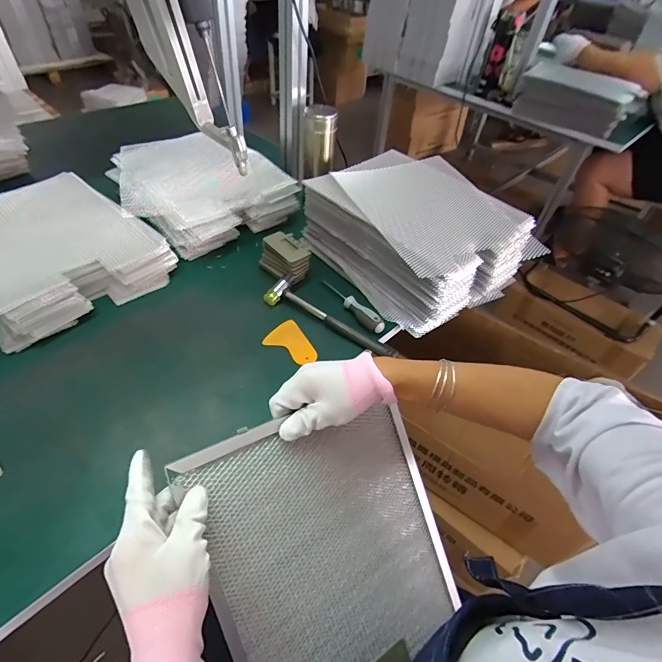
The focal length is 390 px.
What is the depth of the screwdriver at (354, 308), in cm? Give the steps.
Edge pixels: (324, 280), (382, 332)
True span parallel to the image plane ≈ 13.5 cm
Span in the image = √((382 − 324)² + (332 − 280)²) = 78 px
Depth = focal length × true span ÷ span in the image = 390 × 13.5 ÷ 78 = 67.5 cm
